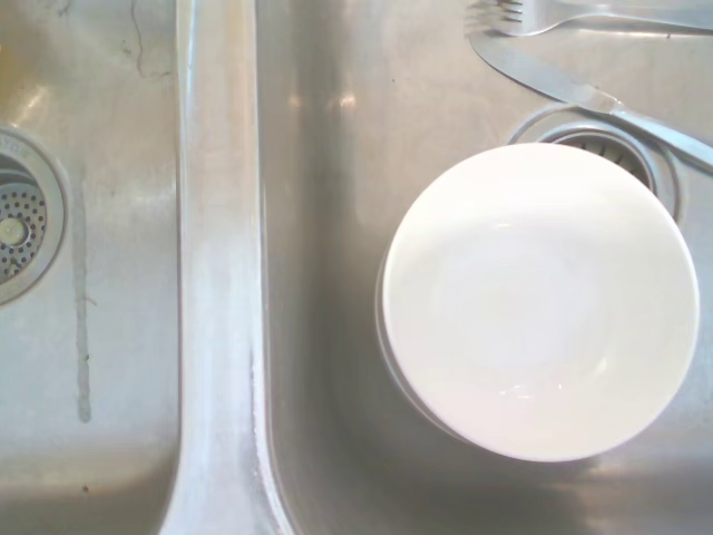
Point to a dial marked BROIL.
I can't see the dial marked BROIL here.
